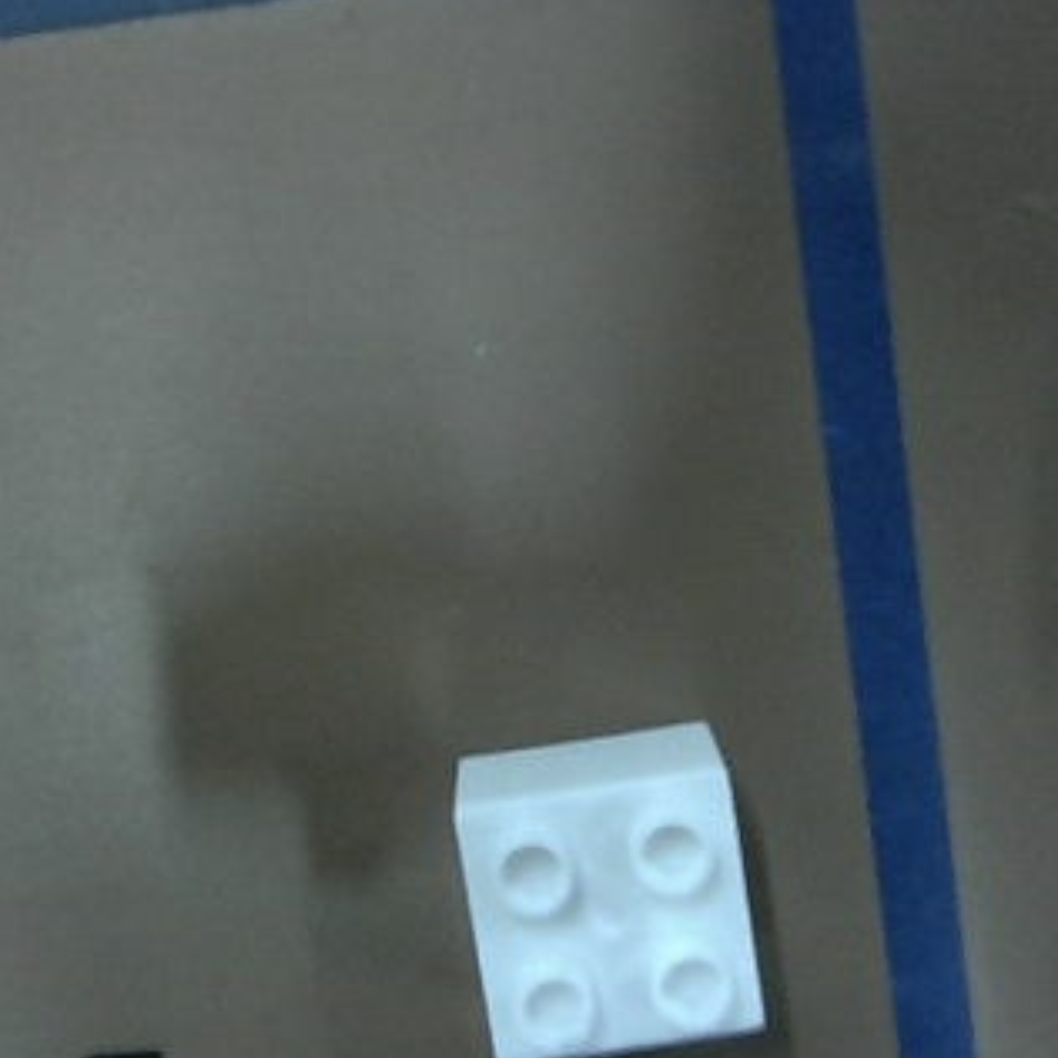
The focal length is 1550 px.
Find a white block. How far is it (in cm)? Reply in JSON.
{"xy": [600, 845], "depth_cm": 17.3}
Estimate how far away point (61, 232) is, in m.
0.177
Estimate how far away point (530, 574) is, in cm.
18.3
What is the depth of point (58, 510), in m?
0.181
